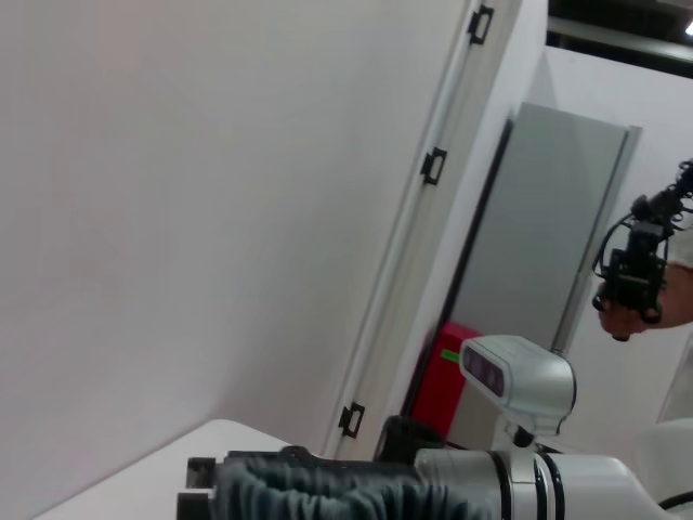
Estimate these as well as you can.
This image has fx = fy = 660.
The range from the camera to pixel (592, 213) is 2.12 metres.
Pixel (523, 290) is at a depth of 2.17 metres.
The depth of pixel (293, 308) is 0.92 metres.
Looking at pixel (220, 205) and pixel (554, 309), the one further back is pixel (554, 309).
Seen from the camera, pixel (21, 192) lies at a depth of 0.39 metres.
